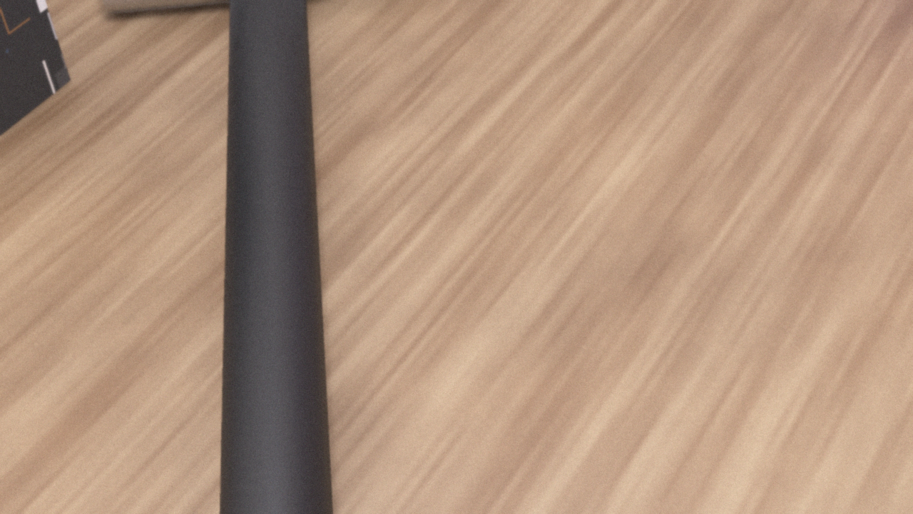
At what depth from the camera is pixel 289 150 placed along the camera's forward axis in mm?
344

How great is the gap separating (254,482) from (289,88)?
0.444ft

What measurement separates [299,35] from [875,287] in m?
0.184

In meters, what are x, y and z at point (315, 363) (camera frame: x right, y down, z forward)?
(-0.033, 0.025, 0.298)

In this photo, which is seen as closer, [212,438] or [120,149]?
[212,438]

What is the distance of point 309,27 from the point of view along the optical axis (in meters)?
0.422

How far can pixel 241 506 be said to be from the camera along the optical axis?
0.875ft

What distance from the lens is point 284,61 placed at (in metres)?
0.371

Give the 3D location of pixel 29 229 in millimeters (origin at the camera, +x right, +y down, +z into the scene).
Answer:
(-122, -8, 360)

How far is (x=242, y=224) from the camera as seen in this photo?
12.78 inches

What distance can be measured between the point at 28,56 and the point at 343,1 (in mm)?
106

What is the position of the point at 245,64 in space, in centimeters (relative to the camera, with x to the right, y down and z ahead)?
(-6.2, -5.7, 37.0)

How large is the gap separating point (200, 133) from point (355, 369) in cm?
10.7

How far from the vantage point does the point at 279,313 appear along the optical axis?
0.302 metres

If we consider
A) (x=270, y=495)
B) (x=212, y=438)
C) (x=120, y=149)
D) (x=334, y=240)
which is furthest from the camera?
(x=120, y=149)

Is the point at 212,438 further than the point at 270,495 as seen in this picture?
Yes

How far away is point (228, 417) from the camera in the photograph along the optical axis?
0.286 m

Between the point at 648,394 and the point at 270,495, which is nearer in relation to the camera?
the point at 270,495

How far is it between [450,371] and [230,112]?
0.341 ft

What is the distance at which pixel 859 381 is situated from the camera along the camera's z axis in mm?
313

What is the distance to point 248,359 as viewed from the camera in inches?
11.53

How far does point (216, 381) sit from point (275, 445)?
2.00 inches

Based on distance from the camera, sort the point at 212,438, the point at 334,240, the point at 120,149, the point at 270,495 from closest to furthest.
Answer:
the point at 270,495 < the point at 212,438 < the point at 334,240 < the point at 120,149
